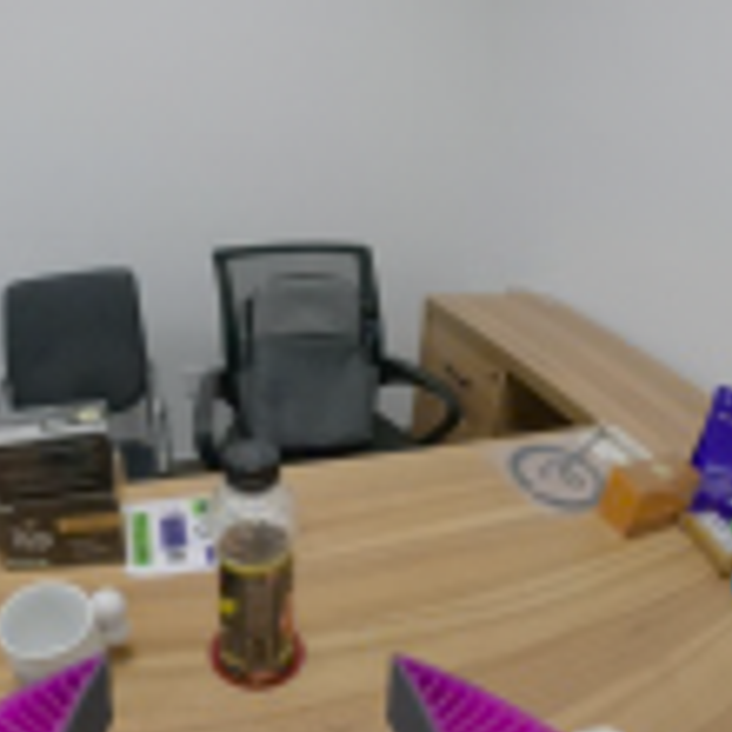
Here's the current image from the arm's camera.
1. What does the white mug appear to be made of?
The mug appears to be made of ceramic.
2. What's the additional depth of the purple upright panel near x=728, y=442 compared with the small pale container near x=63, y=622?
approximately 32.2 centimeters
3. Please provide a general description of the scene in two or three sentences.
The photo shows an office-like space with a desk, on which a mug, a bottle with a black cap, boxes and a printed card are placed. Two dark chairs stand behind the desk in front of a plain, pale wall. A further piece of furniture stands to the right, and the tips of the gripper are visible at the bottom edge.
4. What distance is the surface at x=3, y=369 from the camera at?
approximately 161.1 centimeters
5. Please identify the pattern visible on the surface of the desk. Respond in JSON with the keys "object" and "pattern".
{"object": "desk surface", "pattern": "wood grain"}
